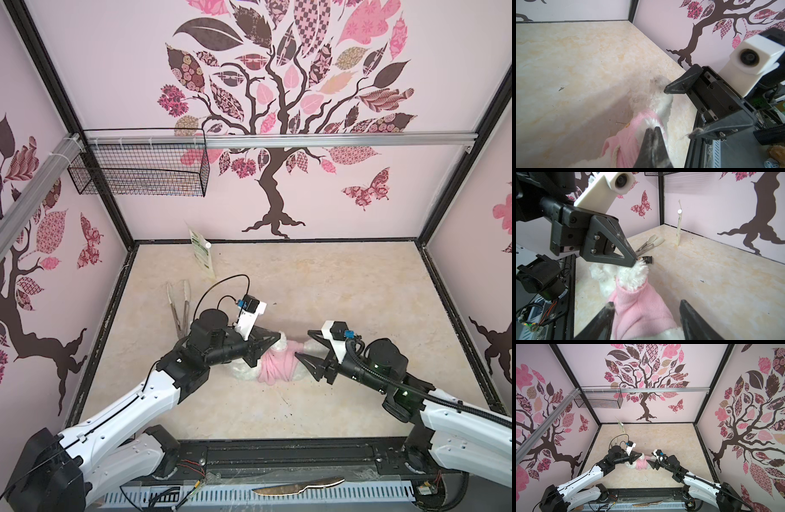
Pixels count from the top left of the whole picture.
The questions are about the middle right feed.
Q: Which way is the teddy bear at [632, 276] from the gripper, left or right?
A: Left
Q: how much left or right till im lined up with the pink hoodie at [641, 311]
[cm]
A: Left by 0.6 cm
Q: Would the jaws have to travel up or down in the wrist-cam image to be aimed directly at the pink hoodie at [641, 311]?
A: Down
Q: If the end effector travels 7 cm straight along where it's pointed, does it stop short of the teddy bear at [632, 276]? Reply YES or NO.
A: NO
